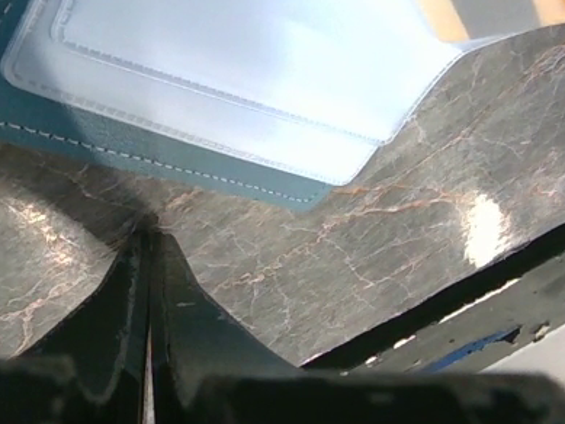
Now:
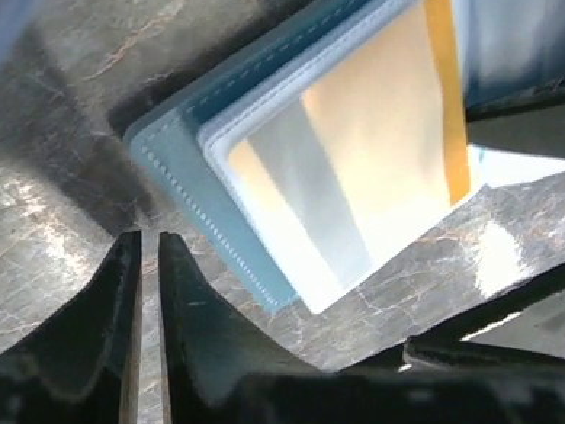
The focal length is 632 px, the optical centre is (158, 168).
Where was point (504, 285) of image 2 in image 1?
[503, 249]
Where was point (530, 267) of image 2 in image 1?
[530, 230]
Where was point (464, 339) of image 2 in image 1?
[460, 310]
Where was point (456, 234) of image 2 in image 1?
[451, 196]
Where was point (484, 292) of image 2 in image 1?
[478, 260]
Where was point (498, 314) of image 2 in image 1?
[496, 281]
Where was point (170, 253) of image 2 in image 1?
on the gripper
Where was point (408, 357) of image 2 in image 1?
[404, 332]
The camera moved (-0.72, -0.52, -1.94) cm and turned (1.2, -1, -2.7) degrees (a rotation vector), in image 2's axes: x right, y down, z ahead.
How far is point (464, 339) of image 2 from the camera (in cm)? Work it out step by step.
In image 1: (460, 310)
Lens distortion: small
Corrected for the turn = (460, 310) rotated by (-1.2, 1, 2.7) degrees = (468, 340)
Disparity in x = 468 - 464 = 4 px, too small to triangulate
Depth by eye ≈ 29.9 cm
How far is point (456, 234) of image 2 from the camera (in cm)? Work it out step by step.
In image 1: (451, 196)
Lens distortion: small
Corrected for the turn = (451, 196) rotated by (-1.2, 1, 2.7) degrees = (463, 224)
Disparity in y = 224 - 234 = -10 px
Pixels from centre = 224 - 168 = 56 px
Depth = (focal length * move down - pixels from centre * move ahead) / disparity = (632 * (-0.52) - 56 * (-1.94)) / (-10) = (-328.64 - (-108.64)) / (-10) = -220 / (-10) = 22.0 cm
